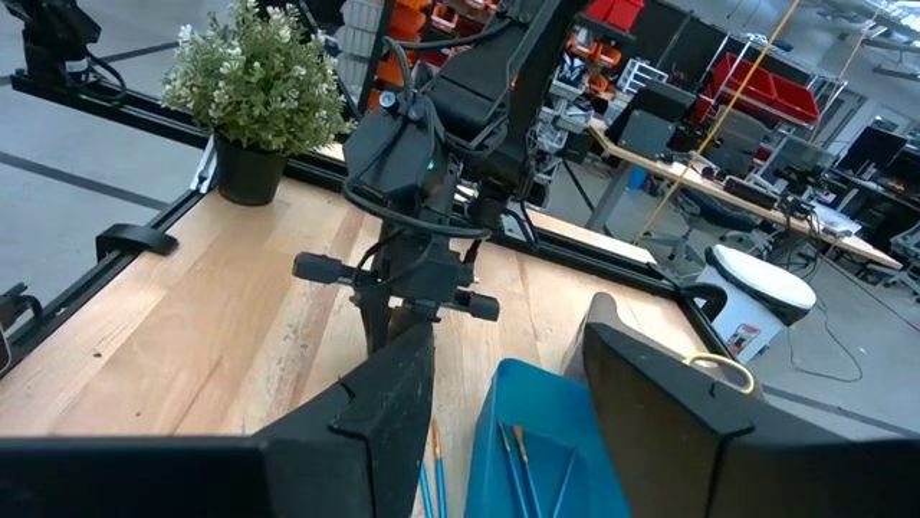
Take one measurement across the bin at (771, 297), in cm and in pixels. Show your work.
Physical span ≈ 44.2 cm
Edges: (714, 248), (780, 331)
Span in pixels = √((780 − 714)² + (331 − 248)²) = 106 px
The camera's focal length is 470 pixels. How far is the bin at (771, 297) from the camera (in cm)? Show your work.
Depth = focal length × physical span ÷ span in pixels = 470 × 44.2 ÷ 106 = 196.0 cm
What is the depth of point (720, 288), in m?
0.786
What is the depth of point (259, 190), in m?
0.555
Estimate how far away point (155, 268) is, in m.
0.427
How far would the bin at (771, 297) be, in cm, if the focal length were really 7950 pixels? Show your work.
Depth = focal length × physical span ÷ span in pixels = 7950 × 44.2 ÷ 106 = 3315.0 cm
